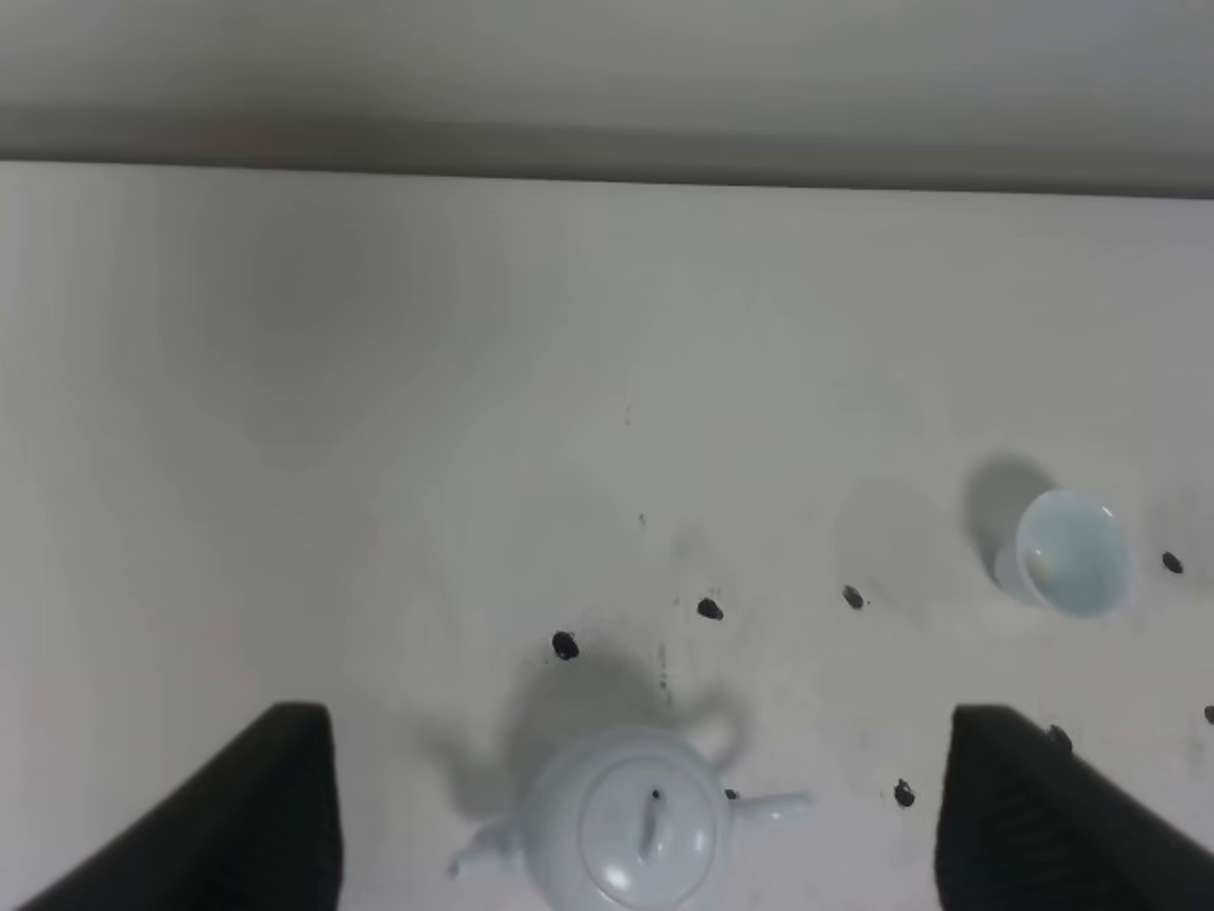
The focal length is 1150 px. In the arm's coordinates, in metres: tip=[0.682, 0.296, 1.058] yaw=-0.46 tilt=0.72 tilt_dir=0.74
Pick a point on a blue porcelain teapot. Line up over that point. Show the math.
Blue porcelain teapot: at (617, 856)
Spot straight below the gripper: (352, 768)
Gap right in the picture ≈ 0.078 m
Gap up in the picture ≈ -0.029 m
Picture right, in the arm's axes = (cos(yaw), sin(yaw)) = (cos(-0.46), sin(-0.46)) = (0.896, -0.444)
Picture up, in the arm's axes = (-sin(yaw), cos(yaw)) = (0.444, 0.896)
Move = gap right × picture right + gap up × picture up = 0.078 × (0.896, -0.444) + (-0.029) × (0.444, 0.896) = (0.057, -0.061) m
Target = tip + move = (0.682, 0.296) + (0.057, -0.061) = (0.739, 0.235) m
Distance to move = √(0.057² + (-0.061)²) = 0.083 m
Lined up before moving (within 0.02 m)? 0.083 ≥ 0.02, so no
